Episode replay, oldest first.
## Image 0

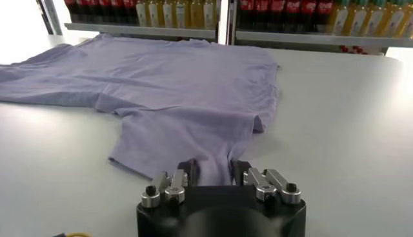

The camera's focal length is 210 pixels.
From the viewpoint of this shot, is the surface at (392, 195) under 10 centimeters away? no
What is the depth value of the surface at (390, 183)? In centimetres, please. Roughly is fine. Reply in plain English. It's roughly 22 centimeters from the lens.
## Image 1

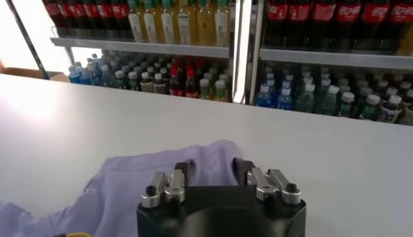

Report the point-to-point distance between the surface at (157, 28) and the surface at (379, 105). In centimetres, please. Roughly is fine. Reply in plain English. About 89 centimeters, straight-line.
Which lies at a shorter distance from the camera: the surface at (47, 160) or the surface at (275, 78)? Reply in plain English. The surface at (47, 160) is closer to the camera.
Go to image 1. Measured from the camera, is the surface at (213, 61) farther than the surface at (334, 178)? yes
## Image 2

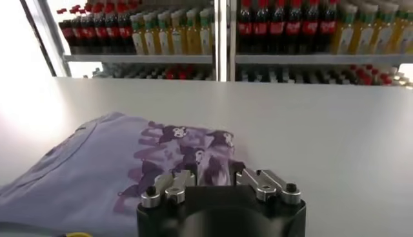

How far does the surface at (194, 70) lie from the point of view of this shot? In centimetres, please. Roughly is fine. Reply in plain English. I'd estimate 128 centimeters.
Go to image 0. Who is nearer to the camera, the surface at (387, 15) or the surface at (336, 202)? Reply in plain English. Should be the surface at (336, 202).
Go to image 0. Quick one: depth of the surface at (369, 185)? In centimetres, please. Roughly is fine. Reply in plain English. Maybe 22 centimeters.
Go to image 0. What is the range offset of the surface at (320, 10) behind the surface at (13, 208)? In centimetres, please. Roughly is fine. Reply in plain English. It's 70 centimeters deeper.
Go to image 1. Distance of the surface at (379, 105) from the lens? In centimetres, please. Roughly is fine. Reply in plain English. Roughly 74 centimeters from the viewpoint.
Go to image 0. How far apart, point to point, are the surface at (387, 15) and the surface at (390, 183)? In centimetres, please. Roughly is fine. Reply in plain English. Best guess: 102 centimeters.
